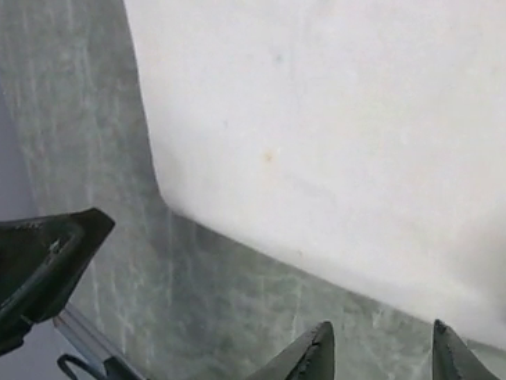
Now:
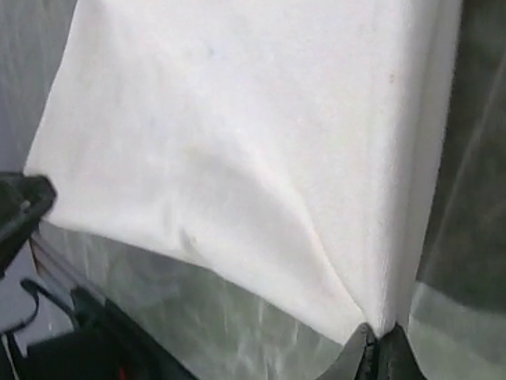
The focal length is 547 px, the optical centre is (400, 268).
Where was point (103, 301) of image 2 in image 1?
[142, 379]
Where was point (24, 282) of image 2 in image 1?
[61, 359]
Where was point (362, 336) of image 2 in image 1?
on the gripper
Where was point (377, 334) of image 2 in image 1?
on the gripper
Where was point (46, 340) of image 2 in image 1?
out of view
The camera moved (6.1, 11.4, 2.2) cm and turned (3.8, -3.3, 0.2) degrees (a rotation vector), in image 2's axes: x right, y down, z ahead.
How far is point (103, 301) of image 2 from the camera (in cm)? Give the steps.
Same point in image 1: (142, 379)
Lens distortion: small
With the camera's turn undone = (142, 379) rotated by (-3.8, 3.3, -0.2) degrees = (176, 415)
Disparity in y = 415 - 301 = 114 px
Pixels from centre = 415 - 268 = 147 px
Depth = (focal length × move down - pixels from centre × move ahead) / disparity = (547 × 11.4 - 147 × 2.2) / 114 = (6235.8 - 323.4) / 114 = 5912.4 / 114 = 51.9 cm
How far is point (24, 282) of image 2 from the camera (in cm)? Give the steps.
Same point in image 1: (61, 359)
Lens distortion: too large to triangulate
Estimated depth ≈ 52.2 cm
